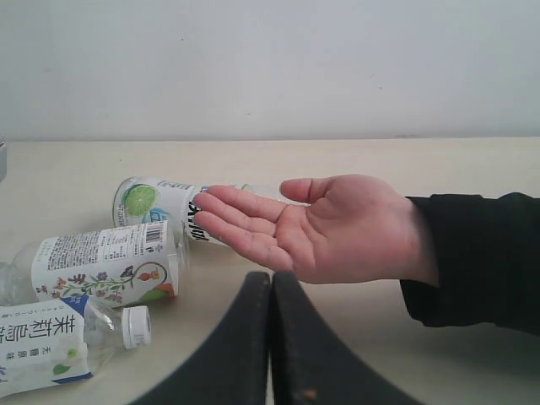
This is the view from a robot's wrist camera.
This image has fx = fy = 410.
(1) How far is the surface at (522, 362) located from the surface at (384, 105)? Answer in m. Round it. Format: JSON
Solution: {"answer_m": 0.43}
(2) Find the depth of the surface at (384, 105). Answer in m. Round it. Format: JSON
Solution: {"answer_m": 0.66}
(3) Roughly how far is the surface at (45, 148) from the surface at (170, 266) in the actual scene? Answer in m. Round it. Format: JSON
Solution: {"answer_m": 0.46}
(4) depth from camera for the surface at (148, 188)
Answer in m. Round it. Format: JSON
Solution: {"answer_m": 0.44}
